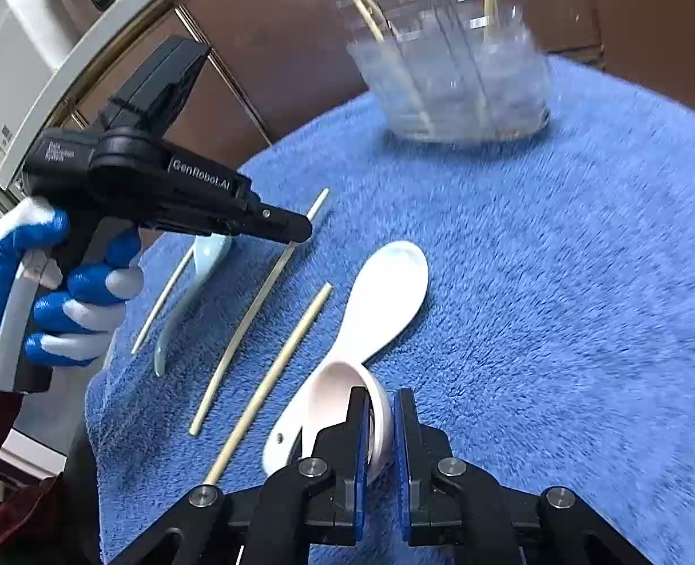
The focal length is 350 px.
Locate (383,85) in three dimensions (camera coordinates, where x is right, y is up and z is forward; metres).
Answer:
(0.024, 0.154, 0.242)

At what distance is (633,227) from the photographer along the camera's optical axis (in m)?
0.14

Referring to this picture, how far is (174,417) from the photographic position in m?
0.21

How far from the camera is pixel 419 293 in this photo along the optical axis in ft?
0.53

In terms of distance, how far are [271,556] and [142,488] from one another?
217mm

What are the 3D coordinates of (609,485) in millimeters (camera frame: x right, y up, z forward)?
(90, -70, 82)

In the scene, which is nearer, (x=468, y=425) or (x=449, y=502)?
(x=449, y=502)

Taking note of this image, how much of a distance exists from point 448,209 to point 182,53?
185mm

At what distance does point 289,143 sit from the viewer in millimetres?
406

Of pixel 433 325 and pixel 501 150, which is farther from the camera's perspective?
pixel 501 150

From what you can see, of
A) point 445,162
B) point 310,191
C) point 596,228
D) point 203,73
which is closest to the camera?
point 596,228

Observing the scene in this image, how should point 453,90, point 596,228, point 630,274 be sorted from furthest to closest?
point 453,90 → point 596,228 → point 630,274

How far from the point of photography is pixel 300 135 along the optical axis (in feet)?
1.34

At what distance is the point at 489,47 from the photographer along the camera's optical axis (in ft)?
0.55

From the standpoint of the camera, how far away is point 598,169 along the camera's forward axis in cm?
17.0

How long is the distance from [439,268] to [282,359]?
3.89 inches

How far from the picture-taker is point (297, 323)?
0.21 metres

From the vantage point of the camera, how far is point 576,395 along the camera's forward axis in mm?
110

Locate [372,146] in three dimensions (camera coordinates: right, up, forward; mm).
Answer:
(21, 124, 304)

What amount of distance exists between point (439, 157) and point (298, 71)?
32.0 cm

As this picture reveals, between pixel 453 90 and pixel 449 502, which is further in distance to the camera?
pixel 453 90

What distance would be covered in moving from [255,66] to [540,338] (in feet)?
1.64

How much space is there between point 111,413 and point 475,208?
1.145ft
